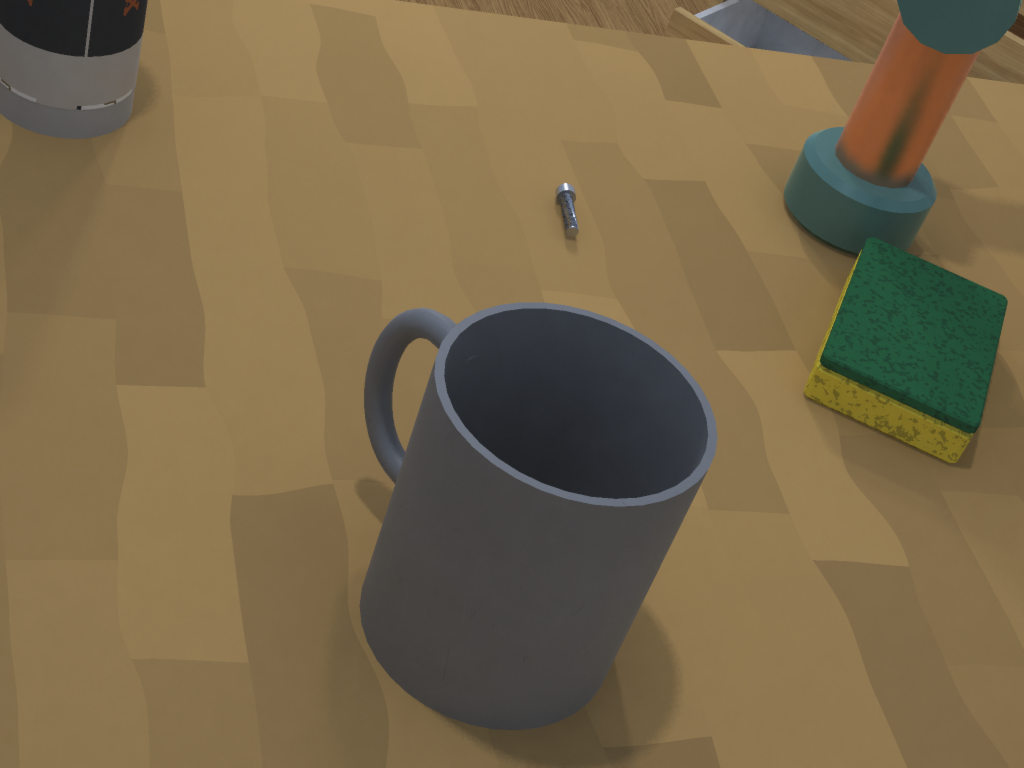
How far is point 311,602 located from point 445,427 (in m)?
0.106

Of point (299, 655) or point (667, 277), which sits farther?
point (667, 277)

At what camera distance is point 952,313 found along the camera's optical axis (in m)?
0.734

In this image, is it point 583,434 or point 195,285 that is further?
point 195,285

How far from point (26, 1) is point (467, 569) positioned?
328mm

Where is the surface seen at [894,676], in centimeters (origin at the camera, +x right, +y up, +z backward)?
(14.0, -10.7, -58.7)

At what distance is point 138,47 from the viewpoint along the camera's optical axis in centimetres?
69.2

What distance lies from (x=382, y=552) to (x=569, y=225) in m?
0.261

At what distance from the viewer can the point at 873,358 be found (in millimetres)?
690

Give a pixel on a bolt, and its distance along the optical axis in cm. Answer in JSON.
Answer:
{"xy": [568, 208], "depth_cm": 74.5}

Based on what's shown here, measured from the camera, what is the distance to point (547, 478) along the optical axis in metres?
0.563

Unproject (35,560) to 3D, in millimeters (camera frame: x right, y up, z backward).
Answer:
(-154, -57, -520)

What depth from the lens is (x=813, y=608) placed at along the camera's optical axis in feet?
1.976

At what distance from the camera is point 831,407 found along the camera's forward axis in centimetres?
69.5

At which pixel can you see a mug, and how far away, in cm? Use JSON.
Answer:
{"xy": [506, 548], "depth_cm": 46.9}

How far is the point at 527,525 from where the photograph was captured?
461 millimetres

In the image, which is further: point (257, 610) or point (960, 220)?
point (960, 220)

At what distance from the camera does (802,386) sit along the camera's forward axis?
0.704 m
